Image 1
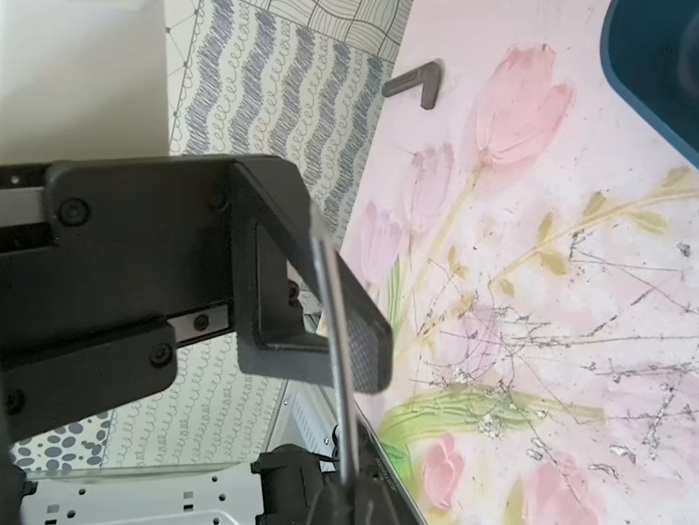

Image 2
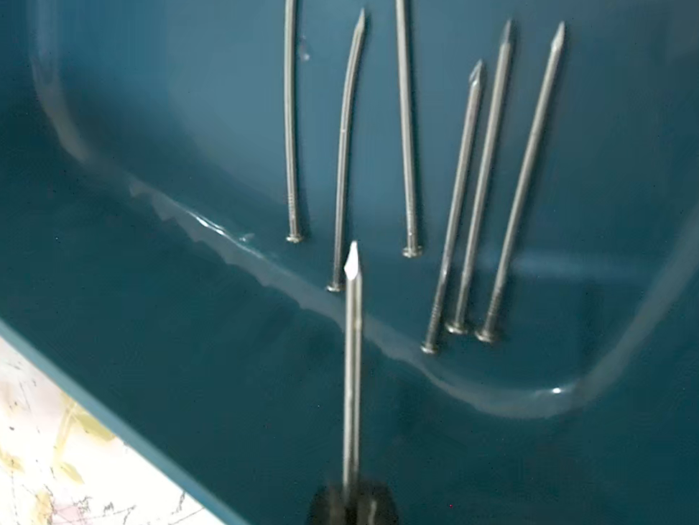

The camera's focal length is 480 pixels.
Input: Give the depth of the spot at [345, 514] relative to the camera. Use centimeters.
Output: ~8.8 centimetres.
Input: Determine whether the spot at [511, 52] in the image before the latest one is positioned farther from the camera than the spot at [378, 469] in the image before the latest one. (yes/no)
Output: No.
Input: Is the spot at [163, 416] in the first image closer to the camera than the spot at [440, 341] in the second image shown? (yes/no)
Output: No.
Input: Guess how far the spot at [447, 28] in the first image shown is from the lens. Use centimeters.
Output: ~54.3 centimetres.
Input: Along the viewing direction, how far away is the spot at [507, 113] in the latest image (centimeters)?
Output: ~11.7 centimetres.
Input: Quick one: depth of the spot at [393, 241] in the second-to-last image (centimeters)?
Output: ~59.3 centimetres.
